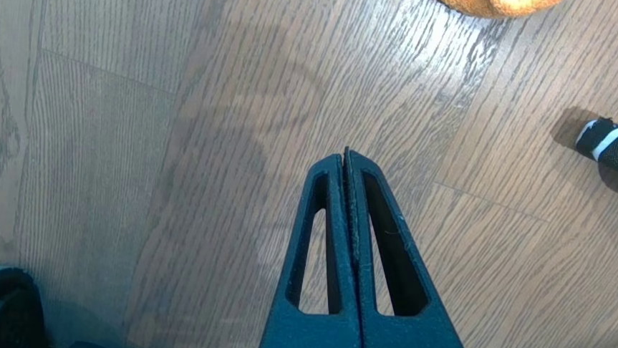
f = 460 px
Query: Can you tell how far the spot at column 288, row 6 is from the camera? Report lengths in cm. Tell me briefly.
Result: 39.2 cm or so.
Query: Is the separation between the spot at column 205, row 317 and the camera under 30 cm? Yes or no?
Result: No.
Query: In this image, is the spot at column 614, row 258 over 30 cm away from the camera? Yes or no?
Result: Yes.
Query: What is the depth value of the spot at column 135, row 182? Report lengths in cm. Tell me briefly.
Result: It's about 44.9 cm away.
Query: Quick sanity check: the spot at column 9, row 295 more than 20 cm out from the camera? Yes or no?
Result: Yes.
Query: Is the spot at column 245, row 34 in excess of 20 cm from the lens? Yes or no?
Result: Yes.
